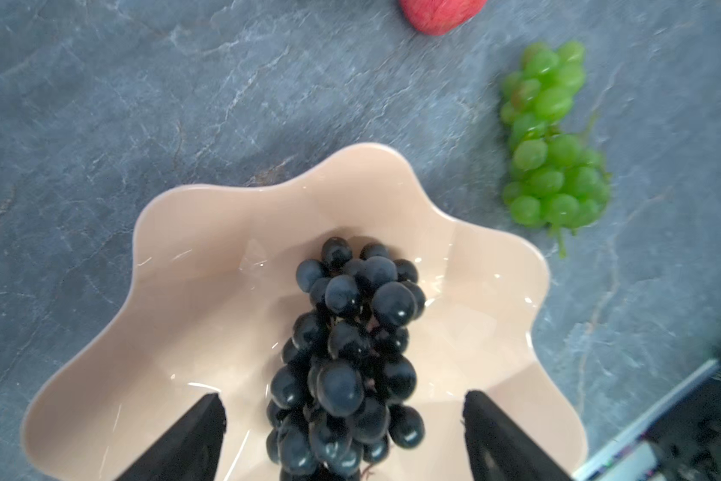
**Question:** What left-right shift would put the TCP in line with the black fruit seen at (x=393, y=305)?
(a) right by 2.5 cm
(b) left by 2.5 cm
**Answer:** (a)

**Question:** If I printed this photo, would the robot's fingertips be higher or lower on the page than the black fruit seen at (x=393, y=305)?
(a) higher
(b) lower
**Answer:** (b)

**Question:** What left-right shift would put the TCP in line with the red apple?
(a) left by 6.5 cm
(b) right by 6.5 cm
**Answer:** (b)

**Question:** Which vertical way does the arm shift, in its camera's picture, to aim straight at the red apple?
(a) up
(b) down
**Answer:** (a)

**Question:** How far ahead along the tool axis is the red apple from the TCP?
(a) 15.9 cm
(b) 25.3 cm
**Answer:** (a)

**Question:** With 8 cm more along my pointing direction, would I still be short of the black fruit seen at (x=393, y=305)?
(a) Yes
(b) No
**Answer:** (b)

